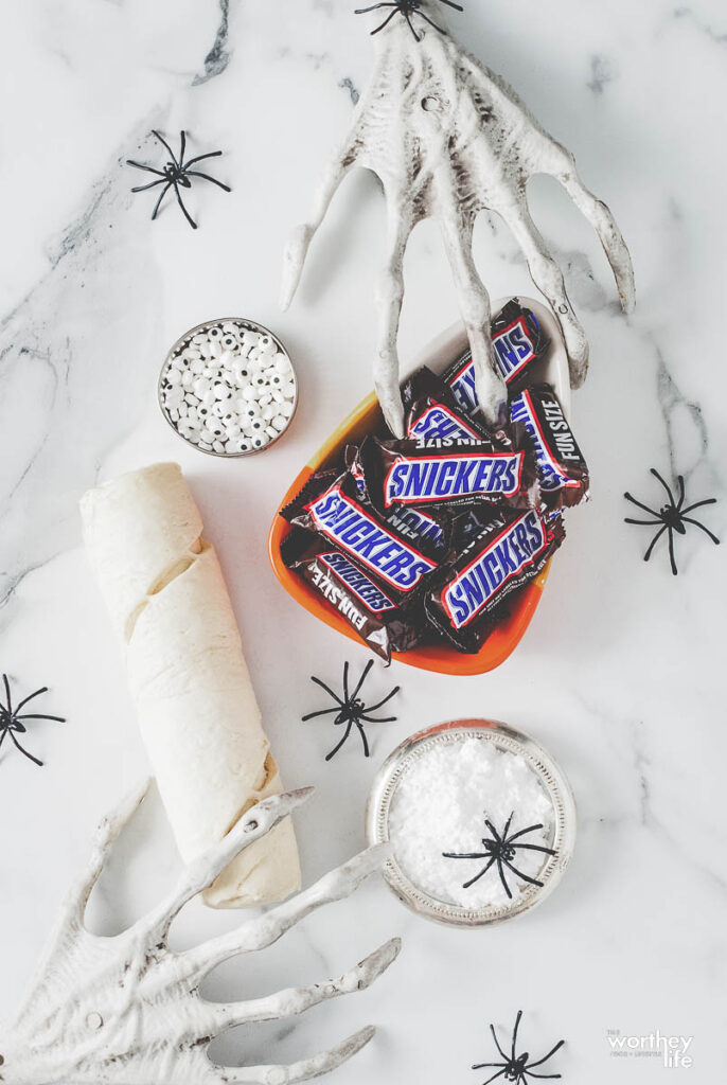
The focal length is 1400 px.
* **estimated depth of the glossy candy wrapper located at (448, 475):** 66.3 cm
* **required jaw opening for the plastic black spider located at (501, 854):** 4.2 cm
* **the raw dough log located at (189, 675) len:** 21.8 cm
